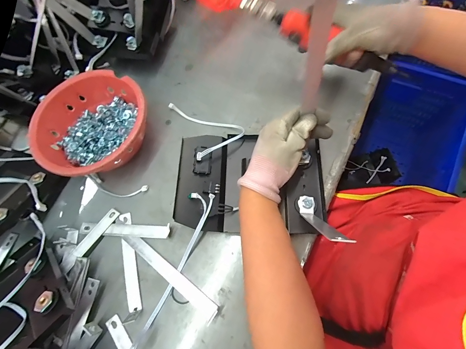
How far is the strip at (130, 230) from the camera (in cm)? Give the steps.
Endpoints: (79, 230), (170, 231)
True span ≈ 13.5 cm
Span in pixels = √((170 − 79)² + (231 − 230)²) = 91 px
Focal length ≈ 240 px
Distance from the camera = focal length × true span / span in pixels = 240 × 13.5 / 91 = 35.6 cm
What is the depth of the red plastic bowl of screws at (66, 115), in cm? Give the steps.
Endpoints: (29, 123), (146, 122)
True span ≈ 18.7 cm
Span in pixels = √((146 − 29)² + (123 − 122)²) = 117 px
Distance from the camera = focal length × true span / span in pixels = 240 × 18.7 / 117 = 38.4 cm
